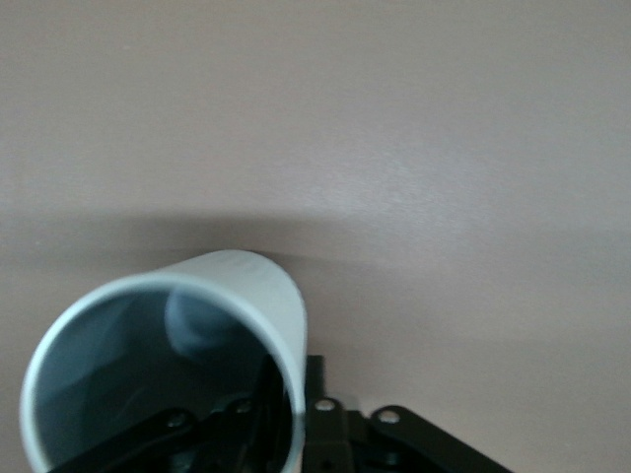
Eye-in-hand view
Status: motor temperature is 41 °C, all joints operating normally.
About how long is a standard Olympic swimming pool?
A standard Olympic swimming pool is 50 metres long.
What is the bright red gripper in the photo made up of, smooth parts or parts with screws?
It's black, not red, with visible screws.
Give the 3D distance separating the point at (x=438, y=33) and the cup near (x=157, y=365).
21.5 centimeters
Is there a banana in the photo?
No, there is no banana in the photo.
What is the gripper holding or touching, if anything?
The gripper has one finger inside a pale, hollow, round object and another outside it, gripping its wall.
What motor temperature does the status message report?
The status message reports a motor temperature of 41 °C.
